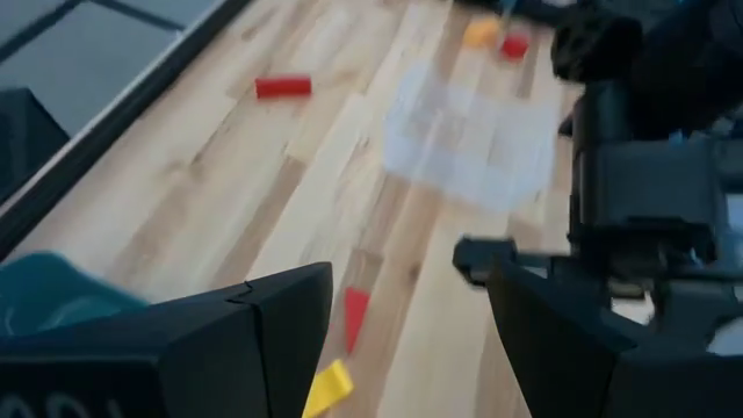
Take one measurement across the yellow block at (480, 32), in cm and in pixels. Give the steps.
Physical size ≈ 5.6 cm
Edges: (464, 32), (497, 32)
Apparent size = 497 - 464 = 33 px
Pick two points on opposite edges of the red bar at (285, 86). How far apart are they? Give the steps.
Physical size ≈ 7.4 cm
Edges: (255, 88), (310, 85)
Apparent size = √((310 - 255)² + (88 - 85)²) = 55 px
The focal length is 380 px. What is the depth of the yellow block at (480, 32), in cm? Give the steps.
Depth = focal length · physical size / apparent size = 380 · 5.6 / 33 = 64.5 cm
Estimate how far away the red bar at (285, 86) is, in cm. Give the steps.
Depth = focal length · physical size / apparent size = 380 · 7.4 / 55 = 51.1 cm
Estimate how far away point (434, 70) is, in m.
0.604
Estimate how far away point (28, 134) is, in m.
0.748
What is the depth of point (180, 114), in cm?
48.9
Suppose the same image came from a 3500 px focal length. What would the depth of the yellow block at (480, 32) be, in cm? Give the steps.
Depth = focal length · physical size / apparent size = 3500 · 5.6 / 33 = 593.9 cm
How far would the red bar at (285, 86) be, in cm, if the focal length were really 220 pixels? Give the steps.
Depth = focal length · physical size / apparent size = 220 · 7.4 / 55 = 29.6 cm
